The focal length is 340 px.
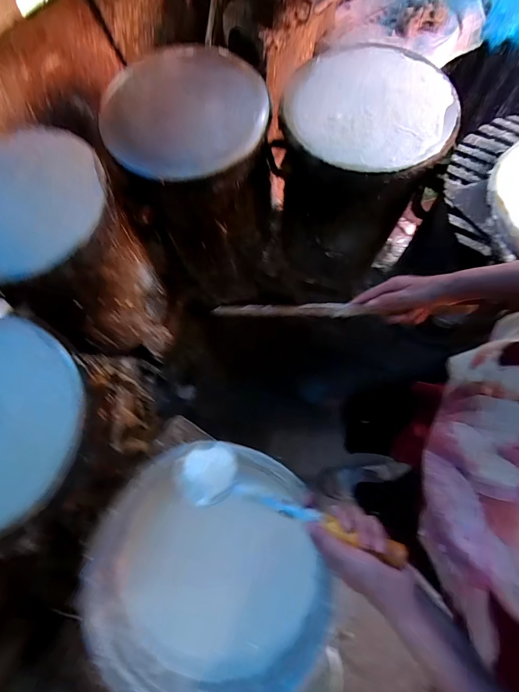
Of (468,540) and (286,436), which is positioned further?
(286,436)

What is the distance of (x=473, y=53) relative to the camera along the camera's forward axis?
1246mm

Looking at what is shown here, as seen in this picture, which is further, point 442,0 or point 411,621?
point 442,0

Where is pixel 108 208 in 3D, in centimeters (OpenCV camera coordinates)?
(-33.7, -30.9, 75.3)

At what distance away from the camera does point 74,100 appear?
3.330 feet

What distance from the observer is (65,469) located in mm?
558

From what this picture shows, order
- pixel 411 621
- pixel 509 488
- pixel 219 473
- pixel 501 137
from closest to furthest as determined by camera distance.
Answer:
1. pixel 509 488
2. pixel 411 621
3. pixel 219 473
4. pixel 501 137

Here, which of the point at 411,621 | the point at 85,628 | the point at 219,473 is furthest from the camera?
the point at 85,628

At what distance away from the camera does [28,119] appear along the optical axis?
3.101 feet

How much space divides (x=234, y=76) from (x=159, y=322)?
2.340 ft

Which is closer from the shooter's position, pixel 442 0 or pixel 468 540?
pixel 468 540

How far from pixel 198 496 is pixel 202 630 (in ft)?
1.376

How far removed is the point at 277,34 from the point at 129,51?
44.5cm

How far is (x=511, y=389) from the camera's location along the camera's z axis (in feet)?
1.010

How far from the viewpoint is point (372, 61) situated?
776 millimetres

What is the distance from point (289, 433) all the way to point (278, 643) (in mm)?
708

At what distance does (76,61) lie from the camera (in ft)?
3.129

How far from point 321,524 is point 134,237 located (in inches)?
31.95

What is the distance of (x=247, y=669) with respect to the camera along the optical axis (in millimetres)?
697

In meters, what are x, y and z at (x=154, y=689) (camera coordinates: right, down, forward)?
(-0.205, 0.672, 0.658)

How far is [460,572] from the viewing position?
0.981 feet

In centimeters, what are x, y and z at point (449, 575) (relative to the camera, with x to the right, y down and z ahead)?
(17.6, 21.3, 31.1)

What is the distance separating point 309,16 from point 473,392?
1127mm
